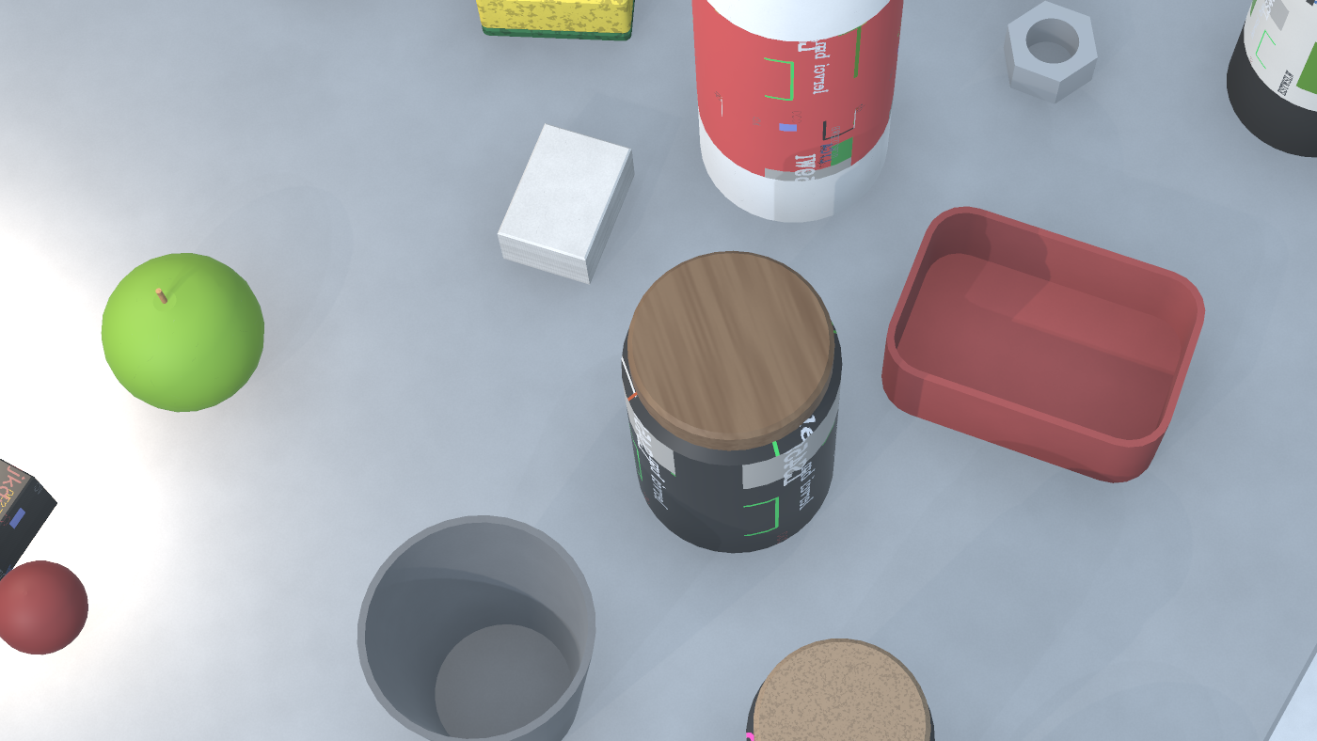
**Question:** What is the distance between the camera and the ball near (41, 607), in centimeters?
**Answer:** 88.3 cm.

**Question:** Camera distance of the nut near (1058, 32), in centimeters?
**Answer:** 100.3 cm.

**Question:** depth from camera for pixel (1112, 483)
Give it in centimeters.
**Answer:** 92.3 cm.

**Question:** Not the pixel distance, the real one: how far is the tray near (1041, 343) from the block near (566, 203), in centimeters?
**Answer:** 22.2 cm.

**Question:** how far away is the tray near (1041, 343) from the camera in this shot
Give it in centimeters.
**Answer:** 94.8 cm.

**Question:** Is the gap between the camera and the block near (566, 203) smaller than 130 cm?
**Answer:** Yes.

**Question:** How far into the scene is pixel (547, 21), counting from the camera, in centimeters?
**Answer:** 101.1 cm.

